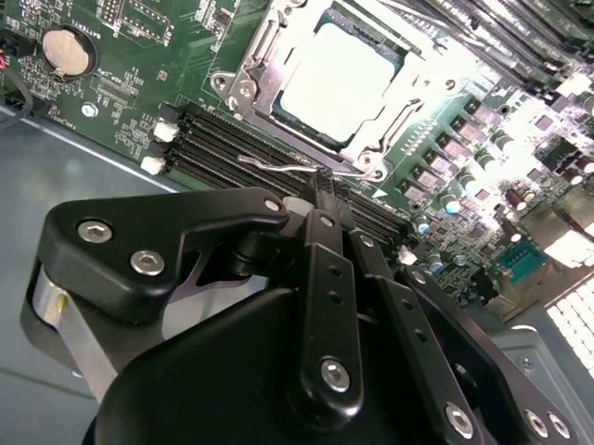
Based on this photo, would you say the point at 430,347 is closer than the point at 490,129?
Yes

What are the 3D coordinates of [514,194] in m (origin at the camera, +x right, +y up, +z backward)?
(0.120, 0.015, -0.200)

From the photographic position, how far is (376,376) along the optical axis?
76 millimetres

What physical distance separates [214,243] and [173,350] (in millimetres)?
39

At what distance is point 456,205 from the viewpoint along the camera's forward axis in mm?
201

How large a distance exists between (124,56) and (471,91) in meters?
0.165

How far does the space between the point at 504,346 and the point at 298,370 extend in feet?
0.588

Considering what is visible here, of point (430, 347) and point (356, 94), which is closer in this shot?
point (430, 347)

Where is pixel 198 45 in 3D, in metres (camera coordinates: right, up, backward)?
(-0.044, 0.080, -0.167)

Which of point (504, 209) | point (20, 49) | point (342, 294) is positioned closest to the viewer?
point (342, 294)

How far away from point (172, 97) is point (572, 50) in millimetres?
181

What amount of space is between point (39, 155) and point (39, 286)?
5.06 inches

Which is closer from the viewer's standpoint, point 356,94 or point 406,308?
point 406,308

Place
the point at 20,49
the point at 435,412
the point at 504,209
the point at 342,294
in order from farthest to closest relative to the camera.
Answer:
1. the point at 504,209
2. the point at 20,49
3. the point at 342,294
4. the point at 435,412

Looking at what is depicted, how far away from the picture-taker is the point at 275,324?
77 mm

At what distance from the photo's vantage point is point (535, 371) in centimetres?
18.0

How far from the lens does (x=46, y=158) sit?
0.570ft

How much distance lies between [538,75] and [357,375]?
16.8 centimetres

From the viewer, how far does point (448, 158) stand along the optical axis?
0.633ft

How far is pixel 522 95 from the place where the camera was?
17.5 centimetres

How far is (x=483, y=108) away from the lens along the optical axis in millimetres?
173

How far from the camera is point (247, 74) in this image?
0.169 metres

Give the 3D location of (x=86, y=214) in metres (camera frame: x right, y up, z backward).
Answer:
(-0.043, 0.001, -0.076)
